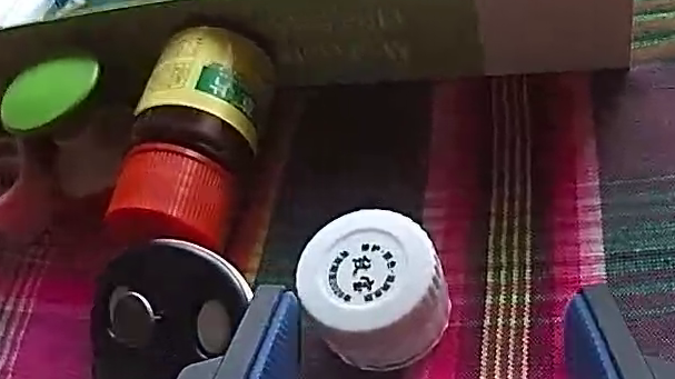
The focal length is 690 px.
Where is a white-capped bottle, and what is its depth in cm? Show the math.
Pixel: (376, 281)
Edges: (340, 217), (411, 364)
Span in the image = √((411 - 340)² + (364 - 217)²) = 163 px
Real span ≈ 3.1 cm
Depth = focal length × real span / span in the image = 690 × 3.1 / 163 = 13.1 cm
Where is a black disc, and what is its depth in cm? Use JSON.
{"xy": [162, 315], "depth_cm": 12.2}
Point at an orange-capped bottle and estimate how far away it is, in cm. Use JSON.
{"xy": [190, 129], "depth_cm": 14.4}
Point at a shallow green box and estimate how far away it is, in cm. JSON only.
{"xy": [539, 28], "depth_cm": 16.1}
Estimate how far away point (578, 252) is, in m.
0.138
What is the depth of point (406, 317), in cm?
11.7
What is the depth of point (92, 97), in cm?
16.0
